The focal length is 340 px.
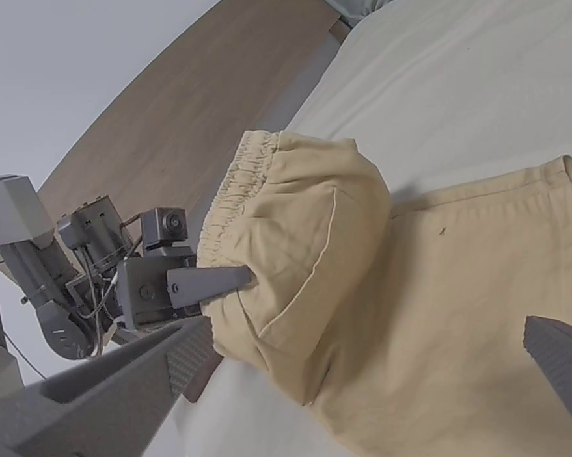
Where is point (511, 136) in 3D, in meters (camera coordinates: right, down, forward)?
(0.226, -0.086, 0.281)

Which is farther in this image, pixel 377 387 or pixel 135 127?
pixel 135 127

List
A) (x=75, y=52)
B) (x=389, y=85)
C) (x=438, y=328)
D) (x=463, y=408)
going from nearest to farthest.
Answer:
(x=463, y=408) → (x=438, y=328) → (x=389, y=85) → (x=75, y=52)

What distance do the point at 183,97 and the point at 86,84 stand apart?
0.319 metres

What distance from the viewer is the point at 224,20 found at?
108.9cm

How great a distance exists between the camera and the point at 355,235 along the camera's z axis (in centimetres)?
25.7

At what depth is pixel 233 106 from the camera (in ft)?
3.607

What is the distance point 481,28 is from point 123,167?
98.2 centimetres

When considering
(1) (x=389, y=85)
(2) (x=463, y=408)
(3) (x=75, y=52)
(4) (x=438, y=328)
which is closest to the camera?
(2) (x=463, y=408)

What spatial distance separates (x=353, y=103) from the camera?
0.716m

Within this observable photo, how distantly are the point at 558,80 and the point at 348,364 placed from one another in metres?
0.359

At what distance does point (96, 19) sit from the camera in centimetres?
96.1

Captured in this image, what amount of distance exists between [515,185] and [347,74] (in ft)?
2.571

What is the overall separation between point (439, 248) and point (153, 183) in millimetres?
894

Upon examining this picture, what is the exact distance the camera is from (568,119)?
0.738 feet

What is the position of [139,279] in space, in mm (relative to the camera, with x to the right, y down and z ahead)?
(-110, 40, 255)

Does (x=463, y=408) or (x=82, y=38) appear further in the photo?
(x=82, y=38)

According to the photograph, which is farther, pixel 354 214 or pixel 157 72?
pixel 157 72

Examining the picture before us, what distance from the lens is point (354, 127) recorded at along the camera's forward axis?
0.633m

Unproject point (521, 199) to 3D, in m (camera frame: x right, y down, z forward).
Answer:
(0.194, -0.017, 0.237)

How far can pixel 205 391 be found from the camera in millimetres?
550

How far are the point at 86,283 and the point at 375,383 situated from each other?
0.932 feet

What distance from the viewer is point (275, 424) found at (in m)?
0.369
